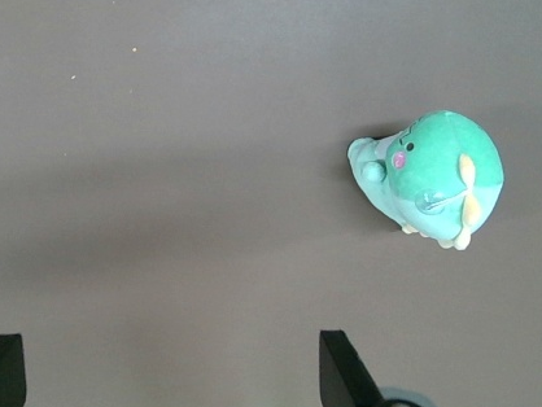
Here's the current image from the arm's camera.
jaw alignment to the plush:
Right by 223 mm, up by 9 mm.
forward gripper travel left to the plush:
296 mm.
